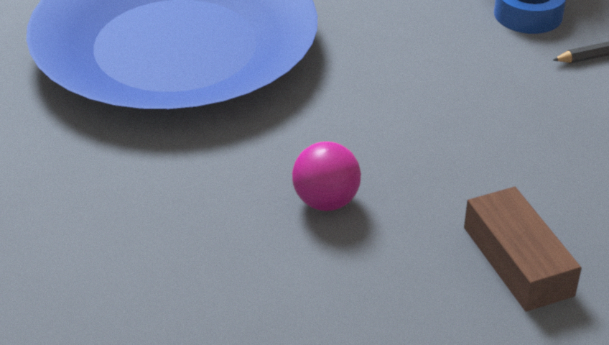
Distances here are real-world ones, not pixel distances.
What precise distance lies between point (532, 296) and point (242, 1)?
0.337 meters

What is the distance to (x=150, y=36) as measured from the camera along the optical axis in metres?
0.791

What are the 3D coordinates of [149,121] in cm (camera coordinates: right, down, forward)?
(-9.9, -3.2, 72.4)

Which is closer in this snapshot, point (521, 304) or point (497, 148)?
point (521, 304)

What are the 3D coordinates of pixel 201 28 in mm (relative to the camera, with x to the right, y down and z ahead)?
(-73, -102, 798)

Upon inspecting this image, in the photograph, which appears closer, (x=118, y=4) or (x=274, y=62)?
(x=274, y=62)

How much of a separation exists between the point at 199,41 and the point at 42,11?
0.111 m

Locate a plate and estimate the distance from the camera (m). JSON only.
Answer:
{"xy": [169, 47], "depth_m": 0.780}

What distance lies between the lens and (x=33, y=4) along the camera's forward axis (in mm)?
829

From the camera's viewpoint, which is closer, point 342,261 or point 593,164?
point 342,261

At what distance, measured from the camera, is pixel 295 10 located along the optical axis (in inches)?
31.13

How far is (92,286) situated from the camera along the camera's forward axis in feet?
2.015

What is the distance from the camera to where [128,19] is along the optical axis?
2.648 ft

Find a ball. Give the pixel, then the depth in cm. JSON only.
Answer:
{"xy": [326, 176], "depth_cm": 63.3}

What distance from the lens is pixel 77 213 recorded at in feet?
2.159

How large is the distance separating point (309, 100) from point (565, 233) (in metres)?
0.192

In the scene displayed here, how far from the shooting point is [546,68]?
2.518 ft

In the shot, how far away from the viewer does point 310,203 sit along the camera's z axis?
2.113ft

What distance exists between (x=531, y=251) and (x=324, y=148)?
128 millimetres
